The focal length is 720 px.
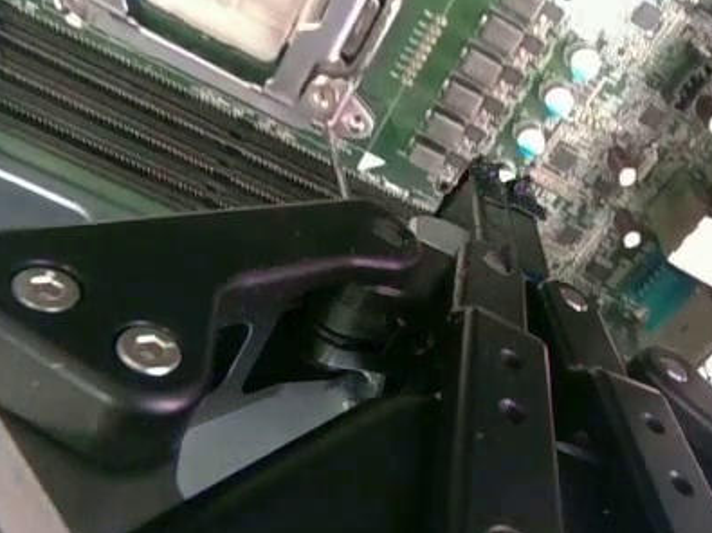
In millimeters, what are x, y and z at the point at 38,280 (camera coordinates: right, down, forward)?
(-31, 1, 74)

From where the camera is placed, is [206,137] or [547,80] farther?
[206,137]

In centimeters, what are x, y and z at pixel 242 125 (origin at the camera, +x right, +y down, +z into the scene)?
(-3.3, -4.1, 21.3)

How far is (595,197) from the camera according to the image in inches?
8.36

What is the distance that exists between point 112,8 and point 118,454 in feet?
0.512

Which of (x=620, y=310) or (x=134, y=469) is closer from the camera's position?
(x=134, y=469)

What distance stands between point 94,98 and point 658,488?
189 millimetres

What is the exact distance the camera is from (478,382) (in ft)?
0.273

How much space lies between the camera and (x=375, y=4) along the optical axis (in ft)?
0.607

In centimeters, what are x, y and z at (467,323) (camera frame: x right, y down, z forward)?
(1.5, 0.8, 9.5)

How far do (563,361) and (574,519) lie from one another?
0.030 meters

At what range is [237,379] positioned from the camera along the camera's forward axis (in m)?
0.097

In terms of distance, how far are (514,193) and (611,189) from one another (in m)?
0.071

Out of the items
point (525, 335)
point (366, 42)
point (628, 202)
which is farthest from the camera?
point (628, 202)

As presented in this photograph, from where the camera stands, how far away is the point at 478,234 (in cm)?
13.3

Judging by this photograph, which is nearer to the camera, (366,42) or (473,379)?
(473,379)

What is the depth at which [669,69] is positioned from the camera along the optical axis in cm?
18.8

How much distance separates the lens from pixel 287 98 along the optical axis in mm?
201

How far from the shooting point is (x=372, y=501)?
0.071 metres

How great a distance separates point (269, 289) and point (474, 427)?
32 millimetres

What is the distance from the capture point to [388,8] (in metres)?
0.186

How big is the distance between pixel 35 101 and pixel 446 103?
0.118m

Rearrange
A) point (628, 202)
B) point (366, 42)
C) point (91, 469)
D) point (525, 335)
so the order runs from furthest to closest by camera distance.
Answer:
point (628, 202), point (366, 42), point (525, 335), point (91, 469)
